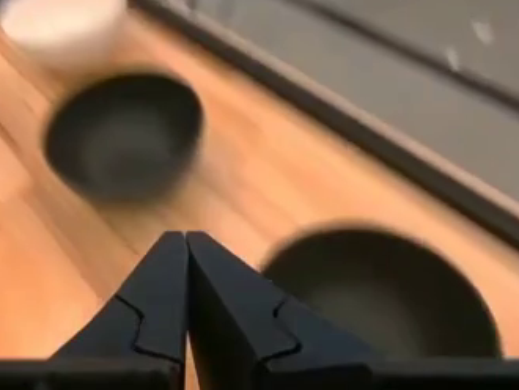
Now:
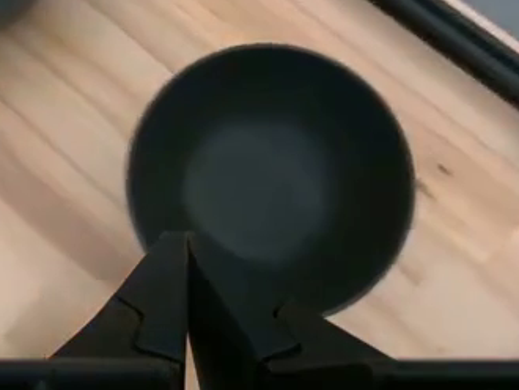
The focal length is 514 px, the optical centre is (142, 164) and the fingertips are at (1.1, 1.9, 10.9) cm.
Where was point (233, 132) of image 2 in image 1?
[335, 295]
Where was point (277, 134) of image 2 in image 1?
[370, 300]
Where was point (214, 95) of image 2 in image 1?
[316, 260]
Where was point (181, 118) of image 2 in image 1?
[288, 275]
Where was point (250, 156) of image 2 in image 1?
[347, 318]
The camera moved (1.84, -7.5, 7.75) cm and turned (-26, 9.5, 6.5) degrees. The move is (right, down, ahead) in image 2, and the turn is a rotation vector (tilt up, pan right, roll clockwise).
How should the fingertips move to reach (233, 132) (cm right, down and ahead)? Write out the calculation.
In image 1: (335, 295)
Lens distortion: small
Without the rotation = (335, 295) rotated by (26, -9.5, -6.5) degrees = (241, 40)
Shift in y = 40 - 132 = -92 px
Pixels from centre = 40 - 164 = -124 px
Depth = (focal length · move down - pixels from centre · move ahead) / shift = (514 · (-7.5) - (-124) · 7.75) / (-92) = (-3855 - (-961)) / (-92) = -2894 / (-92) = 31.5 cm
Right of the camera = (x - centre x) · depth / focal length = (233 - 142) · 31.5 / 514 = 5.6 cm
Down from the camera = (y - centre y) · depth / focal length = (132 - 164) · 31.5 / 514 = -2.0 cm
From the fingertips = (right, down, depth) - fingertips = (5.6, -2.0, 31.5) - (1.1, 1.9, 10.9) = (4.5, -3.9, 20.6) cm
Would the fingertips close on that exact spot? no
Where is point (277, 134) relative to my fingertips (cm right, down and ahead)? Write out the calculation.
In image 1: (370, 300)
Lens distortion: small
Without the rotation = (370, 300) rotated by (26, -9.5, -6.5) degrees = (272, 41)
Shift in y = 41 - 134 = -93 px
Pixels from centre = 41 - 164 = -123 px
Depth = (focal length · move down - pixels from centre · move ahead) / shift = (514 · (-7.5) - (-123) · 7.75) / (-93) = (-3855 - (-953.25)) / (-93) = -2901.75 / (-93) = 31.2 cm
Right of the camera = (x - centre x) · depth / focal length = (277 - 142) · 31.2 / 514 = 8.2 cm
Down from the camera = (y - centre y) · depth / focal length = (134 - 164) · 31.2 / 514 = -1.8 cm
From the fingertips = (right, down, depth) - fingertips = (8.2, -1.8, 31.2) - (1.1, 1.9, 10.9) = (7.1, -3.7, 20.3) cm
Would the fingertips close on that exact spot? no
